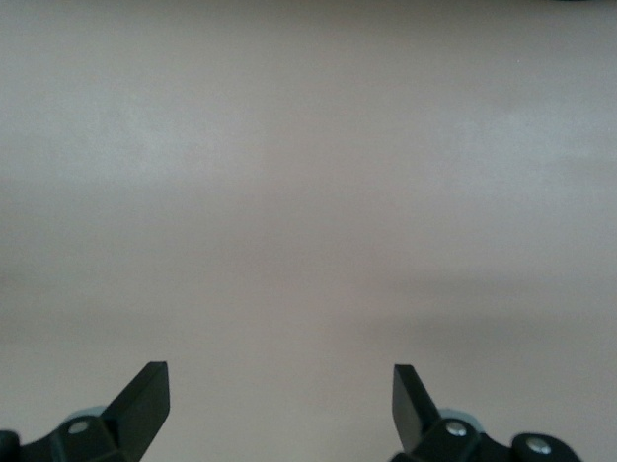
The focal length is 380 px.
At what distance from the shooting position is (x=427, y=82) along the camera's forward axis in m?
0.554

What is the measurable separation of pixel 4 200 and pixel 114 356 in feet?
0.936

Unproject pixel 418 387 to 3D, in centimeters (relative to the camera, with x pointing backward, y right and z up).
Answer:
(-12.7, 3.7, -5.2)

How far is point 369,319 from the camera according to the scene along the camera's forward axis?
22.99 inches

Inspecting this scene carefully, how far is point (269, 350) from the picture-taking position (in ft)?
1.931

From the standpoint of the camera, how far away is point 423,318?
584 mm

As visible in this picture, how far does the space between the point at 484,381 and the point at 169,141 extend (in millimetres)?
606

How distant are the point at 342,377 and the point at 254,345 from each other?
0.146 metres

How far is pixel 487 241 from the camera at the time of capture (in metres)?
0.574

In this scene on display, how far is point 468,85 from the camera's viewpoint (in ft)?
1.817

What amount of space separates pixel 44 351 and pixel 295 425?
0.407 meters

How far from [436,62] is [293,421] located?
585 millimetres

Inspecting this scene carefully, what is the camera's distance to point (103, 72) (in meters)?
0.552

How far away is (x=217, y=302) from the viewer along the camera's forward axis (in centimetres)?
58.2

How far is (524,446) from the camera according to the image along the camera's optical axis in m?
0.095

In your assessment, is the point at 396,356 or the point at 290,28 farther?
the point at 396,356

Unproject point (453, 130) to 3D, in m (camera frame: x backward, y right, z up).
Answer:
(-0.560, 0.213, 0.147)

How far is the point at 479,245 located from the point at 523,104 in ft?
0.711

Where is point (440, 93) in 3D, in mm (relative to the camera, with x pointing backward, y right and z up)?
(-555, 193, 201)
